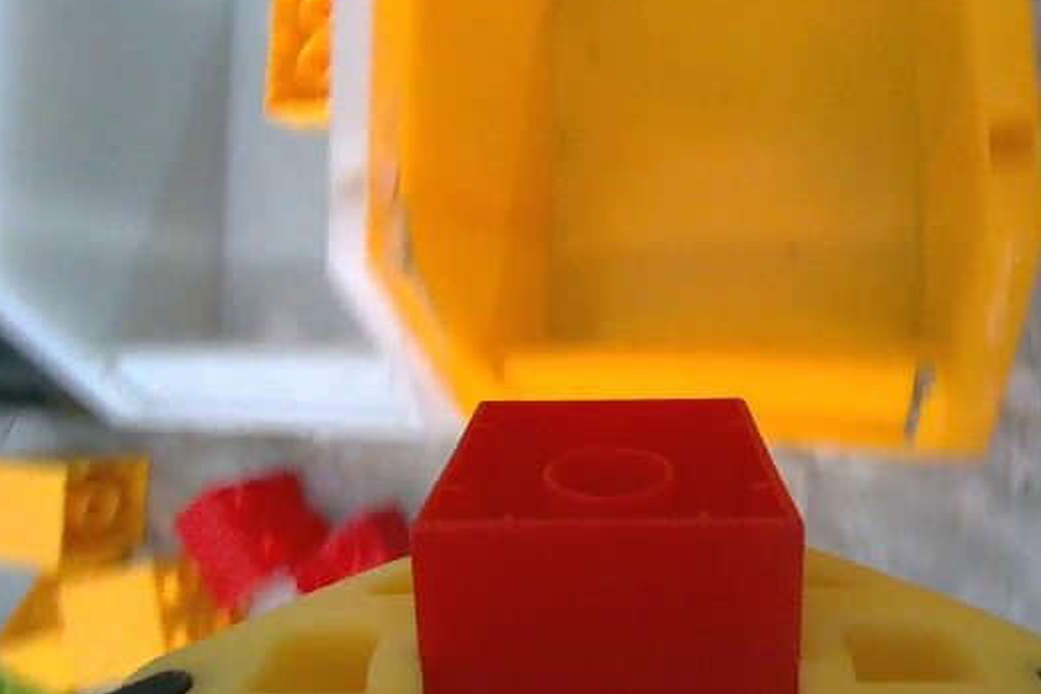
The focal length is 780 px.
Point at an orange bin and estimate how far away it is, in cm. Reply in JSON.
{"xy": [708, 110], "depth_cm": 21.3}
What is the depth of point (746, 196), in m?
0.209
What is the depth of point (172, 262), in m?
0.230
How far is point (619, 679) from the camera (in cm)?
5.5
